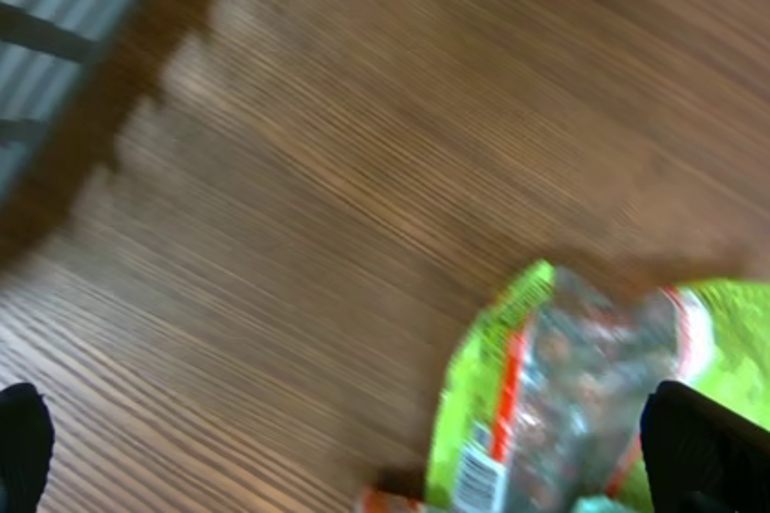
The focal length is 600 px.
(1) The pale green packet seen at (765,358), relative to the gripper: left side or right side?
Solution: right
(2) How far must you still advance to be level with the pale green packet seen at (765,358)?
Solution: 135 mm
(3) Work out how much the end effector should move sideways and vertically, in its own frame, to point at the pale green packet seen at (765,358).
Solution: right by 185 mm, down by 103 mm
